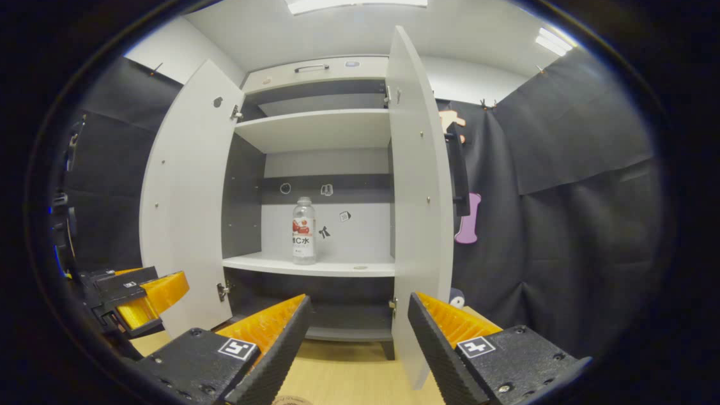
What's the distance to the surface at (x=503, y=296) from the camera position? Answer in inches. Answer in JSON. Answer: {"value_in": 33.1}
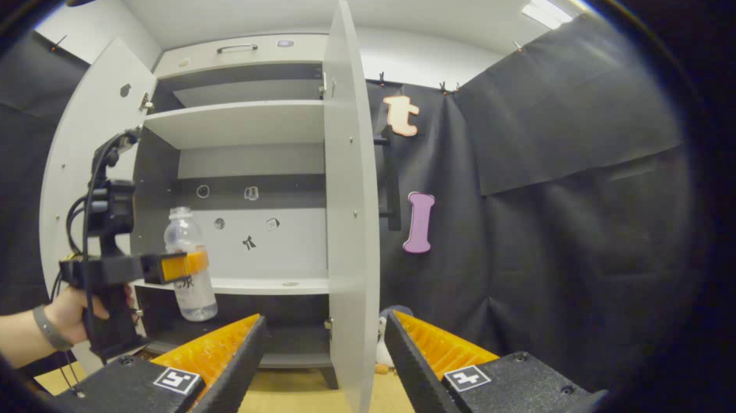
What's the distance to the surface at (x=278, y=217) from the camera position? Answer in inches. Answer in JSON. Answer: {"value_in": 29.3}
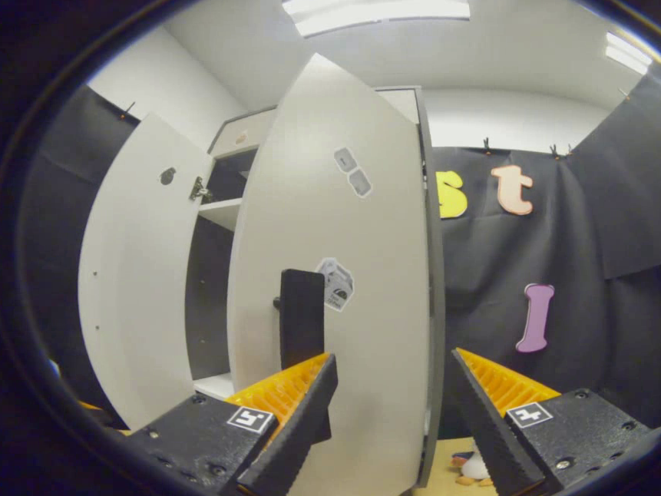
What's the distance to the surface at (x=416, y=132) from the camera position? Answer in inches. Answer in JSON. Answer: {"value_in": 14.8}
